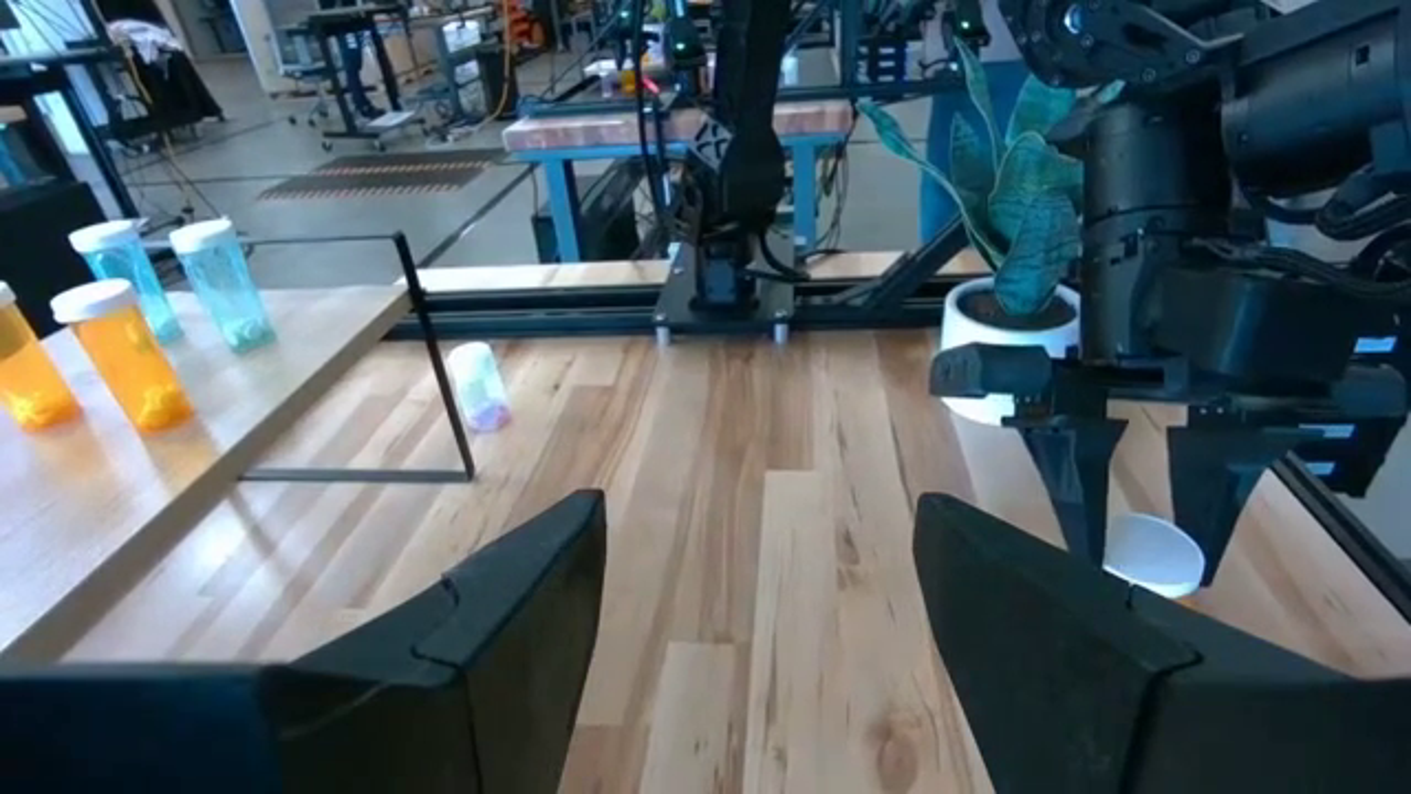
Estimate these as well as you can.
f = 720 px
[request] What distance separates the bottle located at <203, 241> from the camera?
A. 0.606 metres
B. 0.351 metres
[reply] B.
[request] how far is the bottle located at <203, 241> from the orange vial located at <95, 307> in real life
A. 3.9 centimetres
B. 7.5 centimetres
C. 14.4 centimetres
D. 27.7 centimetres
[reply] B.
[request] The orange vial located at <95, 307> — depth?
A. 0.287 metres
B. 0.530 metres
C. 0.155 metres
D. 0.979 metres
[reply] A.
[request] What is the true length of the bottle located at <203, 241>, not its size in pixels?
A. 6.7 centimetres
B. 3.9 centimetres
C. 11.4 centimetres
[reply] A.
